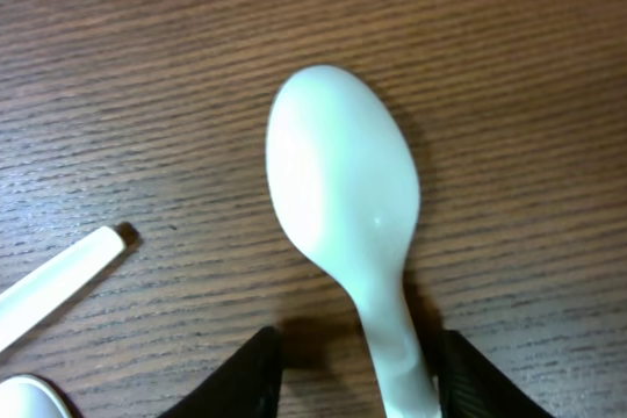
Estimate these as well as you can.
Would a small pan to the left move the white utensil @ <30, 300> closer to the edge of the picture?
No.
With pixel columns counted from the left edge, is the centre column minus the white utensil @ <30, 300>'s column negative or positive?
Positive.
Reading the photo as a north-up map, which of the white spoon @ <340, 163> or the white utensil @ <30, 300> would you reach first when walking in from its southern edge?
The white utensil.
